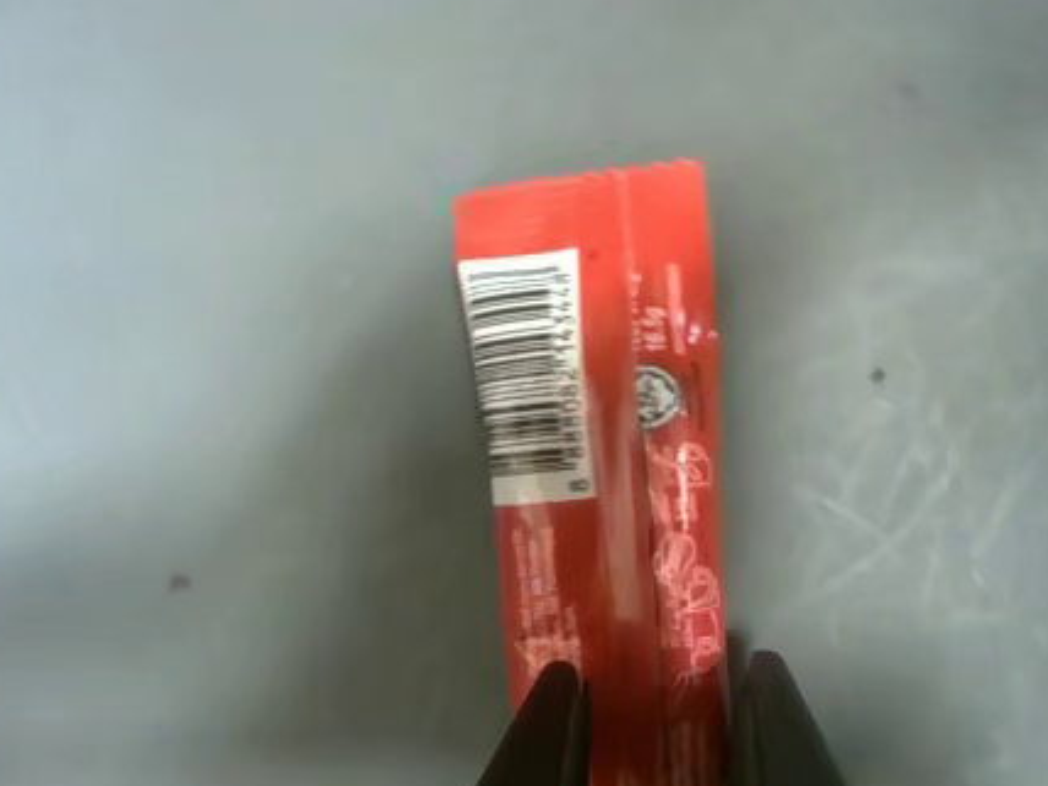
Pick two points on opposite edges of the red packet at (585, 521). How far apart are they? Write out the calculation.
Real size ≈ 2.7 cm
Opposite edges: (497, 530), (716, 509)
Size in the image = sqrt((716 - 497)^2 + (530 - 509)^2) = 220 px
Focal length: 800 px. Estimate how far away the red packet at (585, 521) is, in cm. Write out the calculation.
Depth = focal length * real size / size in the image = 800 * 2.7 / 220 = 9.8 cm
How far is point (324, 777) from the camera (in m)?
0.12
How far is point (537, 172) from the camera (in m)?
0.11
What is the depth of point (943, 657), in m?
0.10
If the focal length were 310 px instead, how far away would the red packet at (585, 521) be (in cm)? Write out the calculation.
Depth = focal length * real size / size in the image = 310 * 2.7 / 220 = 3.8 cm
